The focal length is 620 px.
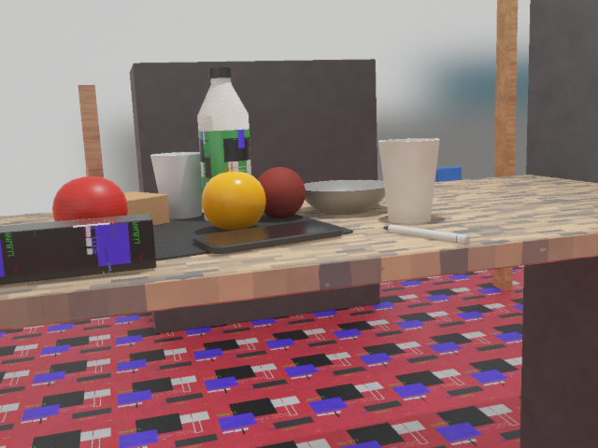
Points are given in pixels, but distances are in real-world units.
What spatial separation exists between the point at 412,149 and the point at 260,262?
0.252m

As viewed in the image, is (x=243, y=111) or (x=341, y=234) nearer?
(x=341, y=234)

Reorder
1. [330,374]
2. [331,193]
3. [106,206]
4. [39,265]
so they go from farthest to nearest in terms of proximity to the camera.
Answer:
[330,374]
[331,193]
[106,206]
[39,265]

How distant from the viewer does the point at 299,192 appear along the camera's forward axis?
0.789 m

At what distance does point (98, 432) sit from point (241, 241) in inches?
44.88

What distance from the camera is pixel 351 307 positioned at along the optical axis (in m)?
2.465

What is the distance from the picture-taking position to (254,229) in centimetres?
70.1

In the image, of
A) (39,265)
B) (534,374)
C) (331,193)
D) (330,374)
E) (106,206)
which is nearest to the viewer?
(39,265)

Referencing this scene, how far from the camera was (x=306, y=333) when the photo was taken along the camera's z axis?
2.197 m

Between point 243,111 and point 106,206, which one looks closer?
point 106,206

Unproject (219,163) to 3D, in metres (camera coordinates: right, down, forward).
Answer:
(-0.102, -0.077, 0.795)

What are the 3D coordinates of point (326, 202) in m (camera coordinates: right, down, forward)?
(0.036, -0.029, 0.814)

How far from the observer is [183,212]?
2.765 ft

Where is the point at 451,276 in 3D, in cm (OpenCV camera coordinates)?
(70.0, 24.2, 285.9)

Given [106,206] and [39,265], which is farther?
[106,206]

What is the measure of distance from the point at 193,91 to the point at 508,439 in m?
1.464

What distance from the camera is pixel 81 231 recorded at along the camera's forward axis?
1.794 ft

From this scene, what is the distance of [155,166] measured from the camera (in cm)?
83.6

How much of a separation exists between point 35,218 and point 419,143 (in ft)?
1.857

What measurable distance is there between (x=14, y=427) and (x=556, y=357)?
131.5 centimetres

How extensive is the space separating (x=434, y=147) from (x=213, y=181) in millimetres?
262

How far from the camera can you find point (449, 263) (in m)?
0.616

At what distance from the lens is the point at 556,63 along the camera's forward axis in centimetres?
112.5
